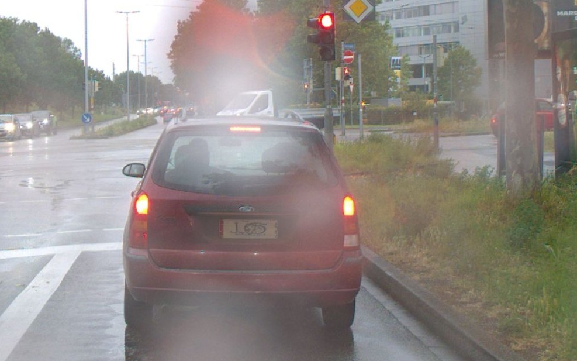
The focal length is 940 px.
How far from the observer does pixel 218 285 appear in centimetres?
606

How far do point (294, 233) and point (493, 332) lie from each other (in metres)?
1.46

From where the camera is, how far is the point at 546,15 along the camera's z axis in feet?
23.5

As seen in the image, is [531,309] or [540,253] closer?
[531,309]

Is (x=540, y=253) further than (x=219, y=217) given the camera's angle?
Yes

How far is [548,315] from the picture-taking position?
722 centimetres

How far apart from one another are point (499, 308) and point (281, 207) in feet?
6.26

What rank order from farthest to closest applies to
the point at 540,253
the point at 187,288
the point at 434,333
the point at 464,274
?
the point at 540,253, the point at 464,274, the point at 434,333, the point at 187,288

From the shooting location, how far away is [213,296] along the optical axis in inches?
240

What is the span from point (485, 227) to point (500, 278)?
2408 mm

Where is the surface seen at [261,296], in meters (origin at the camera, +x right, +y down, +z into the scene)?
(-0.18, 0.70, 6.06)

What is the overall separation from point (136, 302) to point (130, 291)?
0.08m

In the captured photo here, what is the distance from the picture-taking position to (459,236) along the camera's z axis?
9.20m

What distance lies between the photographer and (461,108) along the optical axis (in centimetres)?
723

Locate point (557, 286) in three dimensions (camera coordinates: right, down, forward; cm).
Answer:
(193, 72, 706)

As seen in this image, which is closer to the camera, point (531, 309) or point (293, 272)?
point (293, 272)

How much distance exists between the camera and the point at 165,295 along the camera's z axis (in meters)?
6.03

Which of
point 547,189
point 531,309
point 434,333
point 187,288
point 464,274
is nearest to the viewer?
point 187,288

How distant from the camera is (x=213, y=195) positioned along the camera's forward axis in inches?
241

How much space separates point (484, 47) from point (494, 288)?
1763 mm

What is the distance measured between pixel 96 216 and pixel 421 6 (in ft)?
9.83

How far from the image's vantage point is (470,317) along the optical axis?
6.90m

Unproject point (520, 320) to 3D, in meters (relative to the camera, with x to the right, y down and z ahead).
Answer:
(1.70, 0.98, 7.22)
